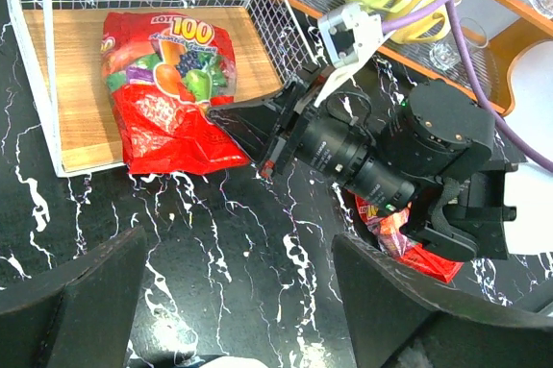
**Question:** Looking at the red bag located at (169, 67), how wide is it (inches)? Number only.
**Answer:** 5

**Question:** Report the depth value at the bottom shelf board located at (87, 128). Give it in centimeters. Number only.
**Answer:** 38

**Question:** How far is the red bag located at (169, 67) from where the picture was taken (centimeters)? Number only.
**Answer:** 37

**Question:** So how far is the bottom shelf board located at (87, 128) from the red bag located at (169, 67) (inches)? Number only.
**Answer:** 4

